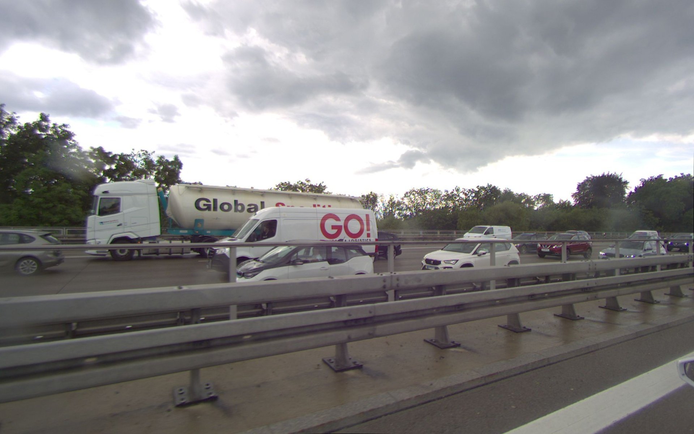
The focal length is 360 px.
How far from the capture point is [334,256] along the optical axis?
33.8 feet

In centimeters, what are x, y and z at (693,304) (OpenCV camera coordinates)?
(613, 146, 635)

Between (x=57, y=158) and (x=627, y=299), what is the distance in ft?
121

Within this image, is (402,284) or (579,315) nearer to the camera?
(402,284)

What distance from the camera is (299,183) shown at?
55953 mm

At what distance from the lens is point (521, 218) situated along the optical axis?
2847 inches

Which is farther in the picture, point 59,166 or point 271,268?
point 59,166

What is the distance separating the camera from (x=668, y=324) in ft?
17.4

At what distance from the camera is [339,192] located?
24564mm

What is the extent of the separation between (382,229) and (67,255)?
1210 centimetres

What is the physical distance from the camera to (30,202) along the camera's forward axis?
26.8m

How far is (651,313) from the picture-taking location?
5.71 m

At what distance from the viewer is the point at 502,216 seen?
72763 mm

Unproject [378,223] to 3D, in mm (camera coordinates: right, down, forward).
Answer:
(1245, 175, 15577)

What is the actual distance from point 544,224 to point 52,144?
8163 cm

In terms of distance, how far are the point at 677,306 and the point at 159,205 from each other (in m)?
19.4

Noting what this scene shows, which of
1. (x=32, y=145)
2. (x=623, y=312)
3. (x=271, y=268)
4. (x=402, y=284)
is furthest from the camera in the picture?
(x=32, y=145)

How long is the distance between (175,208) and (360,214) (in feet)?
34.6

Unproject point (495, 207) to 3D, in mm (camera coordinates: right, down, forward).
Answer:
(29934, -2368, 73100)

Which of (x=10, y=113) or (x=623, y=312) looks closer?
(x=623, y=312)

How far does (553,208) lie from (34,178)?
8320 cm

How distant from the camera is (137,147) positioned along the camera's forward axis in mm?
35548

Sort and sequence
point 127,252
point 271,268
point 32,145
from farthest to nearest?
1. point 32,145
2. point 127,252
3. point 271,268
